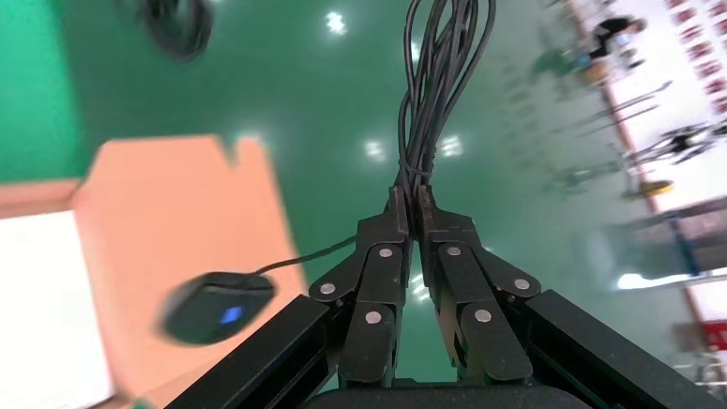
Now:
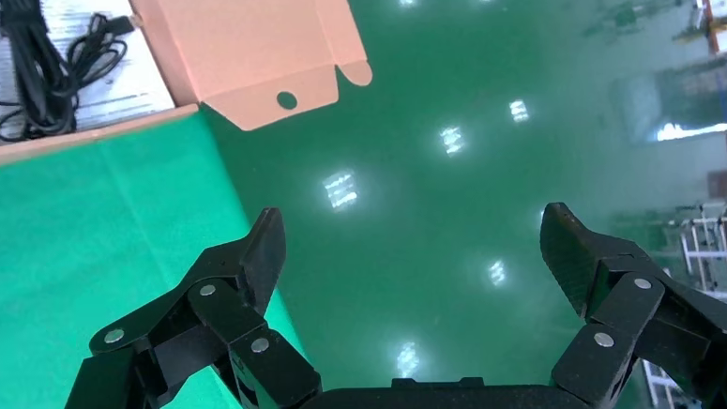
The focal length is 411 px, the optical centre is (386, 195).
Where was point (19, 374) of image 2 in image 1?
out of view
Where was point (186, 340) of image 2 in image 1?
on the gripper
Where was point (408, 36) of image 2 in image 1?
hidden
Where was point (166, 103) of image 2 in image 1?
[96, 382]
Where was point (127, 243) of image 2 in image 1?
out of view
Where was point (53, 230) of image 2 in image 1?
out of view
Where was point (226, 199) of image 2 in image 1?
out of view
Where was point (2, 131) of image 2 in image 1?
out of view
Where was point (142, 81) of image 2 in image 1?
[76, 360]
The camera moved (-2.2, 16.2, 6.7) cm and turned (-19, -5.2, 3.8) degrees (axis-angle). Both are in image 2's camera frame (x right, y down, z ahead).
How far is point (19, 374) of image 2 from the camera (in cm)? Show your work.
Same point in image 1: out of view, so can't triangulate
Depth ≈ 33.9 cm
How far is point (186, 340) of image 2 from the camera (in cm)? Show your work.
Same point in image 1: it moves with the camera, so can't triangulate
Depth ≈ 9.6 cm
